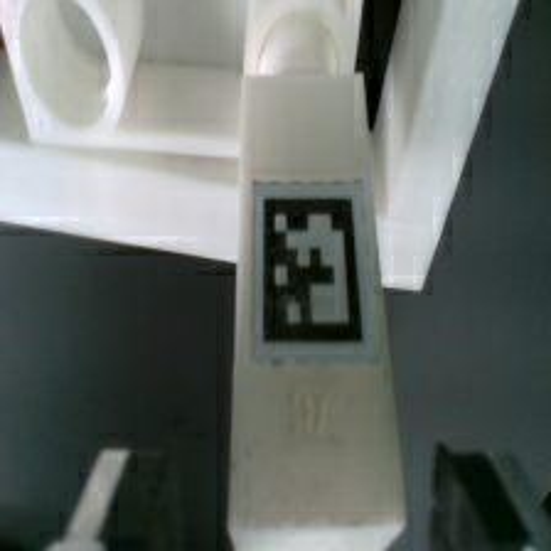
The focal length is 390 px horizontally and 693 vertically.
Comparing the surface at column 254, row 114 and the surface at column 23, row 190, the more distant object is the surface at column 23, row 190.
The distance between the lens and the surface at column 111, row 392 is 0.226m.
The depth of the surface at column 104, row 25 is 0.110m.
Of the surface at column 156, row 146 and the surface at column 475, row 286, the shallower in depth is the surface at column 156, row 146.
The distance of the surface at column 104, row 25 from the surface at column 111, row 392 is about 0.148m.
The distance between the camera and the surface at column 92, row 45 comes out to 0.138m.
